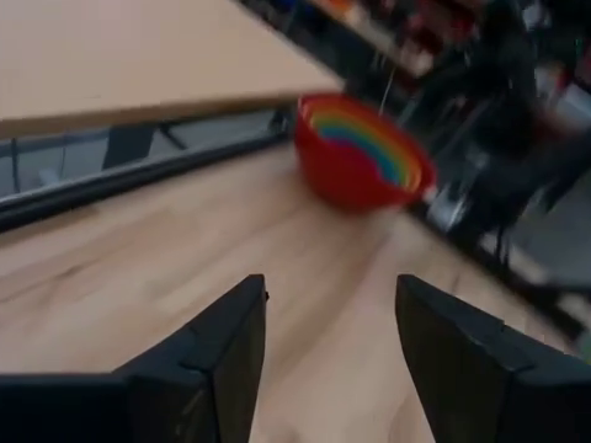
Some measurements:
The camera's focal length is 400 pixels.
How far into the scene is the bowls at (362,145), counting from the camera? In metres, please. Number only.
0.711

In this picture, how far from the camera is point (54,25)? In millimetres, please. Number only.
592

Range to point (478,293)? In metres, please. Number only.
0.671

